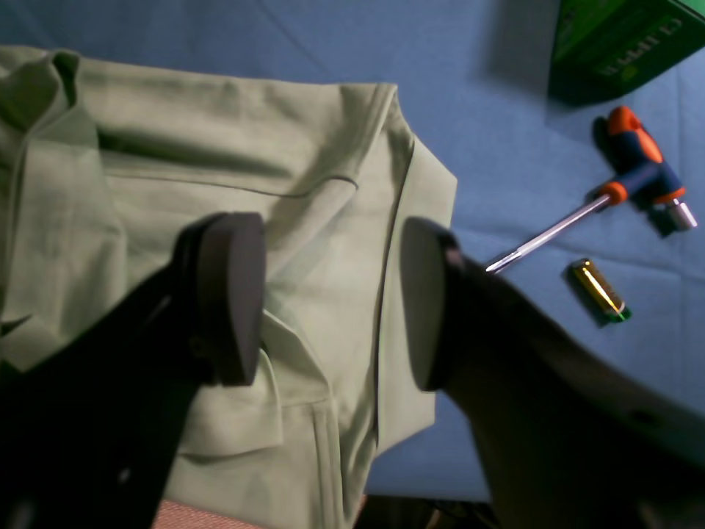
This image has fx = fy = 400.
Range to the point at (382, 31), in centimetres?
27.8 centimeters.
I want to know how far the point at (45, 32) is from the camera. In centimetres, please.
21.7 centimeters.
Checking: how far is the point at (596, 304) from my camera right now, in centimetres?
28.3 centimeters.
Let me know the depth of the point at (461, 476). In centimetres, please.
24.3 centimeters.
